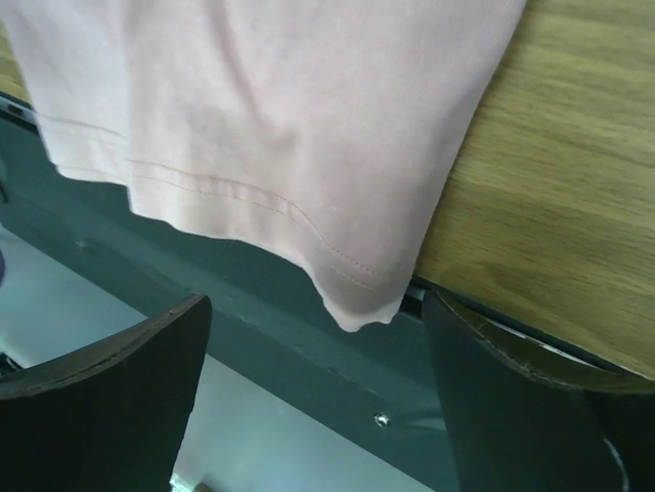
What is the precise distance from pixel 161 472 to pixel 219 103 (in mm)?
129

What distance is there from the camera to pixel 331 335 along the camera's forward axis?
20.8cm

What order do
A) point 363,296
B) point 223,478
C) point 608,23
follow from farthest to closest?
point 223,478 → point 363,296 → point 608,23

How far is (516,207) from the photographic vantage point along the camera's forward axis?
12.4cm

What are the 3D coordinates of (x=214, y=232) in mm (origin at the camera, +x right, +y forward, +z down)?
(-53, 185, -8)

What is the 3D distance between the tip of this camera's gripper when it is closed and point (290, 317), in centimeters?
7.4

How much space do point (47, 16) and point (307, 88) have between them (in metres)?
0.144

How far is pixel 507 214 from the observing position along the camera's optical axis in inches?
5.00

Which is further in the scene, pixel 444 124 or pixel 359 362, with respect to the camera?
pixel 359 362

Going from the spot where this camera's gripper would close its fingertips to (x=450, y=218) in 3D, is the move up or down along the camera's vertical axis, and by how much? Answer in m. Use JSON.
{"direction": "up", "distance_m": 0.029}

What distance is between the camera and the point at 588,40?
0.093 m

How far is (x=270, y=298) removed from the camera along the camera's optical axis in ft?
0.718

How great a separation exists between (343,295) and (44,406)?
0.359ft

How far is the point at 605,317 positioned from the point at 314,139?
114 millimetres

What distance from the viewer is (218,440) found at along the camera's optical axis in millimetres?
369

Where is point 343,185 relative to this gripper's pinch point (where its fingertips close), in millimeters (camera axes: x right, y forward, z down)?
(10, 0, -43)

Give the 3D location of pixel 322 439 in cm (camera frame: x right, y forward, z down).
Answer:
(-0.5, 27.7, 13.1)

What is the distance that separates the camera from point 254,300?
229mm

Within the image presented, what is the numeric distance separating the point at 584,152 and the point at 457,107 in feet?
0.117

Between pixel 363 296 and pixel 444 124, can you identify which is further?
pixel 363 296

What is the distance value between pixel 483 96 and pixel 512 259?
0.054 meters

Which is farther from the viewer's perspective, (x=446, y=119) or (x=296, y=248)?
(x=296, y=248)

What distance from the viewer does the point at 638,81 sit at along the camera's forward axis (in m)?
0.092

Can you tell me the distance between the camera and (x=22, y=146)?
275 mm

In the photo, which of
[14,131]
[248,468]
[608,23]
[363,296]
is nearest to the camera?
[608,23]

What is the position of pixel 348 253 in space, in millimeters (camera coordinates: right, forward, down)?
(7, 153, 2)

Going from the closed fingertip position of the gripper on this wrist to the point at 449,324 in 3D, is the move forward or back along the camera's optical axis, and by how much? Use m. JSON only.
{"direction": "back", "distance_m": 0.034}
